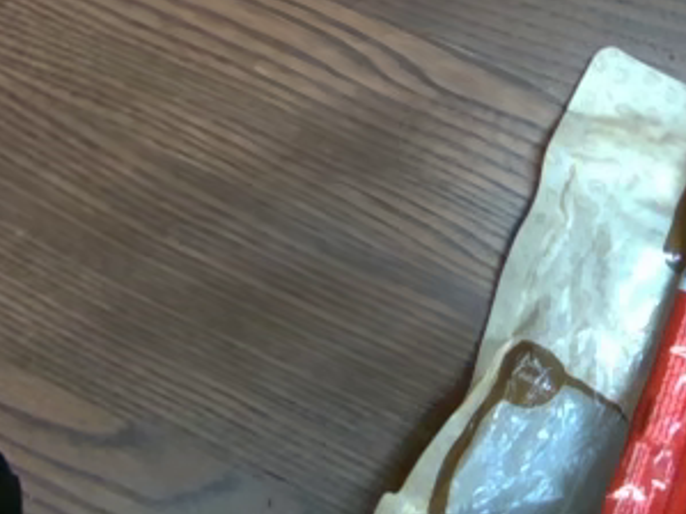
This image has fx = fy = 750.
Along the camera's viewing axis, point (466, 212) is 253 mm out.
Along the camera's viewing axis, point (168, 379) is 270 mm out.
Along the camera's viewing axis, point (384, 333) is 258 mm out.
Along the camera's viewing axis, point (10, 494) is 98 mm out.
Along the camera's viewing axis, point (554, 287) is 236 mm out.
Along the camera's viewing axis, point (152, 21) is 267 mm out.
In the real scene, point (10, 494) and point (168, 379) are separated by 173 mm, point to point.
